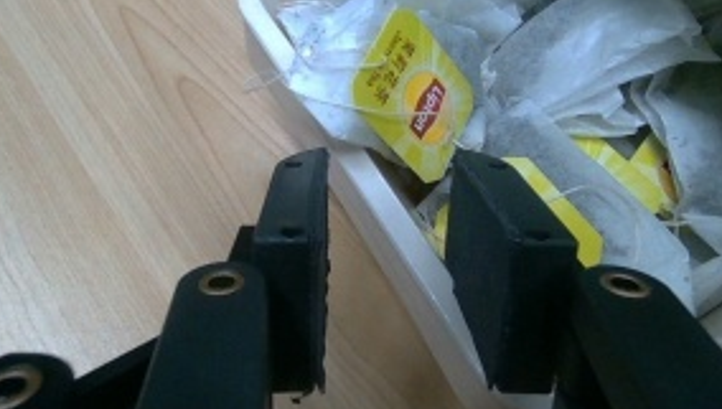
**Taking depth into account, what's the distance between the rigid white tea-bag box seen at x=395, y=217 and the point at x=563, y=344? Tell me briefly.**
About 56 millimetres.

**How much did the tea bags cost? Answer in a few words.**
Can't tell from the photo.

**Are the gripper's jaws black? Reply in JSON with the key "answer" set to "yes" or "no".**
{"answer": "yes"}

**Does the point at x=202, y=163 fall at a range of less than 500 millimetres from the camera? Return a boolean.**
True

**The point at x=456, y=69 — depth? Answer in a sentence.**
I'd estimate 137 millimetres.

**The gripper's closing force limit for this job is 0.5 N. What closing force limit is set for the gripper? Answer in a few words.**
0.5 N

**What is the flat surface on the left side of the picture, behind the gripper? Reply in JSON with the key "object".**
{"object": "light wood-grain surface"}

